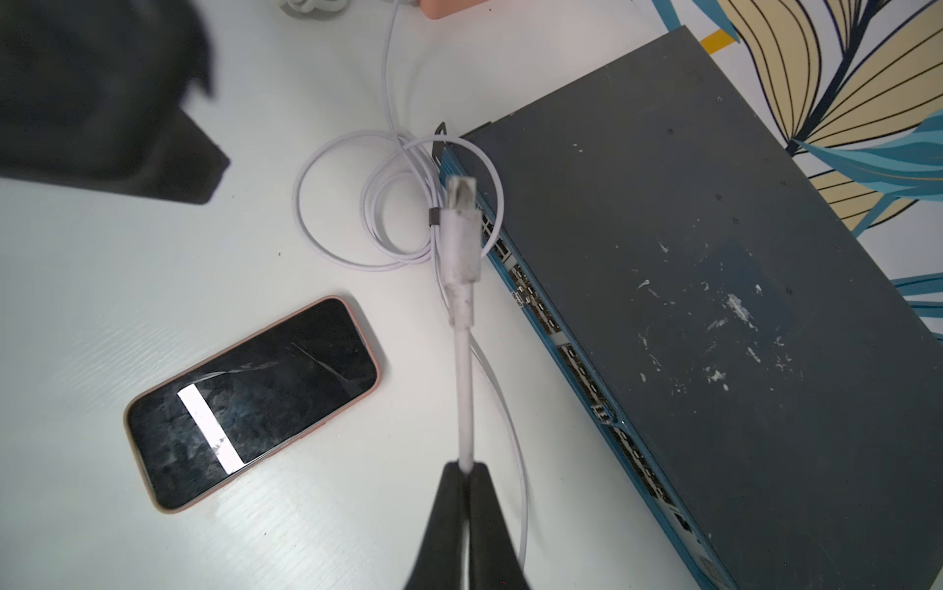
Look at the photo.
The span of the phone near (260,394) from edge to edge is 7.2 centimeters.
